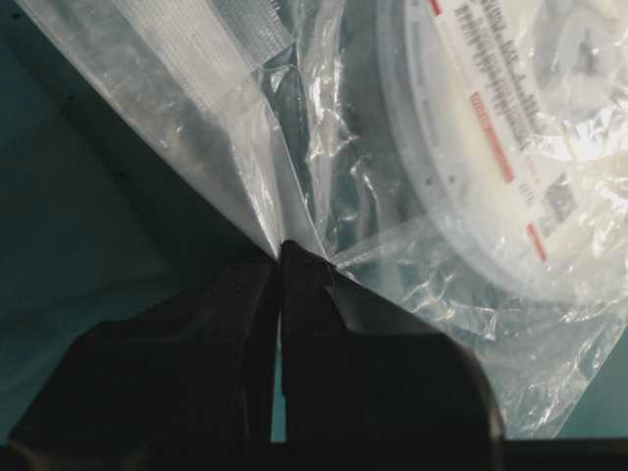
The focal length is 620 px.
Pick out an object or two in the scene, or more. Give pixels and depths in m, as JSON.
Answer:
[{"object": "bag", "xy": [226, 138], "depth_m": 0.158}, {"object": "reel", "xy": [511, 146], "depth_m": 0.192}]

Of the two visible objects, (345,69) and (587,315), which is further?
(587,315)

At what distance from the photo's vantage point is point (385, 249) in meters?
0.180

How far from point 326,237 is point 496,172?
0.196 feet

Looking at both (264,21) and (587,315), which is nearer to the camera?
(264,21)

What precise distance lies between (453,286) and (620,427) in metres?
0.111

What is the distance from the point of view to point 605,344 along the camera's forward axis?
23.2 centimetres

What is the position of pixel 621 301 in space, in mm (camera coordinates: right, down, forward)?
(119, 26, 233)

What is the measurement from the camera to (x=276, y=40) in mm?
162

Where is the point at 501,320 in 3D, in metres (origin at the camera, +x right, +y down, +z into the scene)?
(0.064, 0.029, 0.201)

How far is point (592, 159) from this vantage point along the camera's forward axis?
0.685ft

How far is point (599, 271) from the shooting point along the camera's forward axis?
0.732ft

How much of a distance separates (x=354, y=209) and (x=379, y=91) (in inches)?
1.31

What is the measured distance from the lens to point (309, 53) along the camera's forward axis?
0.542 feet

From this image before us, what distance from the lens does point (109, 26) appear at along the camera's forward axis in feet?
0.488

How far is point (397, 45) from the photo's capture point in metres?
0.173

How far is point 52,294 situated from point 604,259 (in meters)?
0.186
